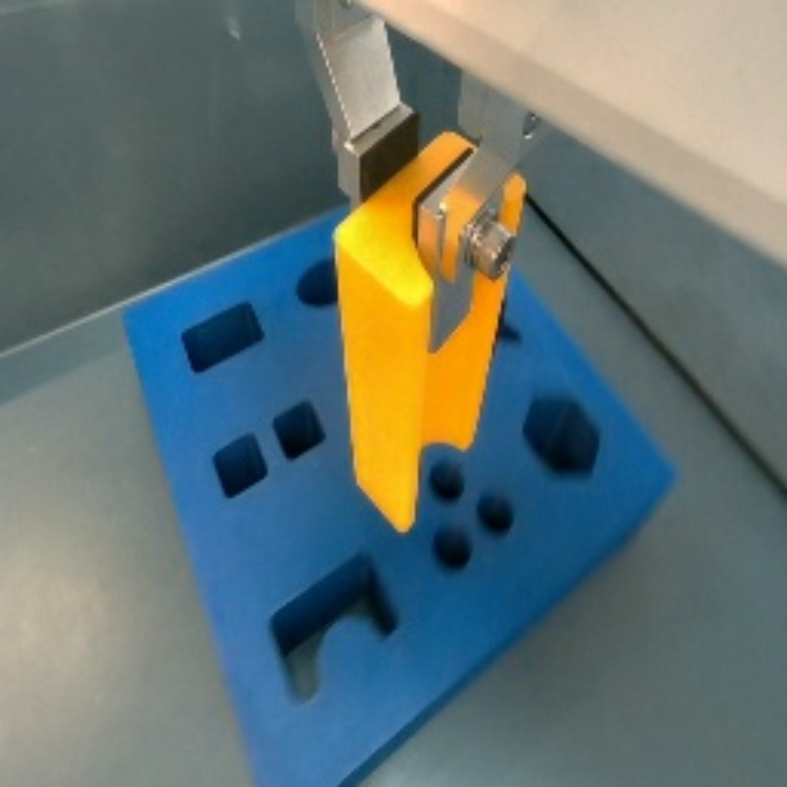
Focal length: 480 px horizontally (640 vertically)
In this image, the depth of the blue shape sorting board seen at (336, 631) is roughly 20.7 cm.
